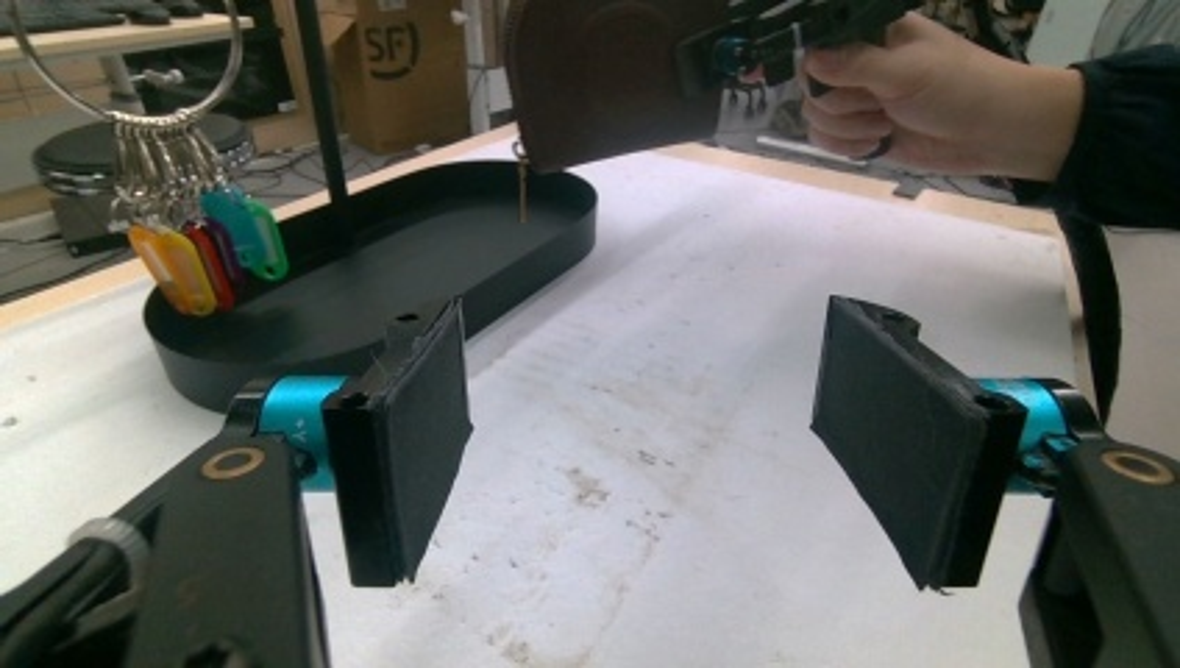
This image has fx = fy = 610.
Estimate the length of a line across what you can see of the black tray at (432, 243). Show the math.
Real size: about 28.3 cm
Edges: (161, 357), (594, 197)
Size in pixels = sqrt((594 - 161)^2 + (357 - 197)^2) = 462 px
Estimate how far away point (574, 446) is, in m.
0.26
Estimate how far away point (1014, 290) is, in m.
0.39
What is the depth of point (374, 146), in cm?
246.4
